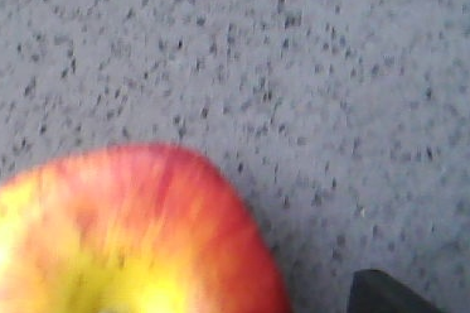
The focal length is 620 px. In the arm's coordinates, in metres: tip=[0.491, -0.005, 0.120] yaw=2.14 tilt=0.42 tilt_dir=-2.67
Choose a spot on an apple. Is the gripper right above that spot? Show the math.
Apple: at (116, 306)
Going straight down, the gripper lands at: (149, 310)
Error right in the picture ≈ -0.007 m
Error up in the picture ≈ 0.001 m
Picture right, in the arm's axes = (cos(yaw), sin(yaw)) = (cos(2.14), sin(2.14)) = (-0.539, 0.842)
Picture up, in the arm's axes = (-sin(yaw), cos(yaw)) = (-0.842, -0.539)
Move = error right · picture right + error up · picture up = -0.007 · (-0.539, 0.842) + 0.001 · (-0.842, -0.539) = (0.003, -0.006) m
New position = tip + move = (0.491, -0.005) + (0.003, -0.006) = (0.494, -0.011) m
Distance to move = √(0.003² + (-0.006)²) = 0.007 m
Lined up (within 0.02 m)? 0.007 < 0.02, so yes
